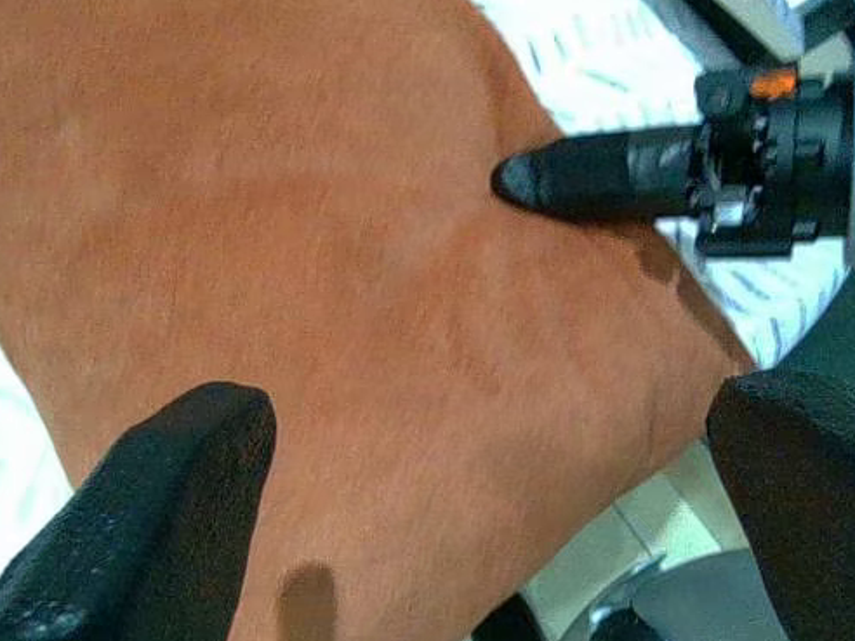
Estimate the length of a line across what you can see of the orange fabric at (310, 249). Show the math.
Physical span ≈ 22.9 cm
Endpoints: (28, 384), (555, 133)
Apparent span = √((555 - 28)² + (384 - 133)²) = 584 px
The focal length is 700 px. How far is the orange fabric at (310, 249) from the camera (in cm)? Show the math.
Distance = focal length · physical span / apparent span = 700 · 22.9 / 584 = 27.4 cm
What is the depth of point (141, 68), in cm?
26.9
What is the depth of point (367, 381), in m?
0.241
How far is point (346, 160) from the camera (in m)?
0.269
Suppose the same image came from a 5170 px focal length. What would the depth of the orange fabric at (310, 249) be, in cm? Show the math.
Distance = focal length · physical span / apparent span = 5170 · 22.9 / 584 = 202.7 cm
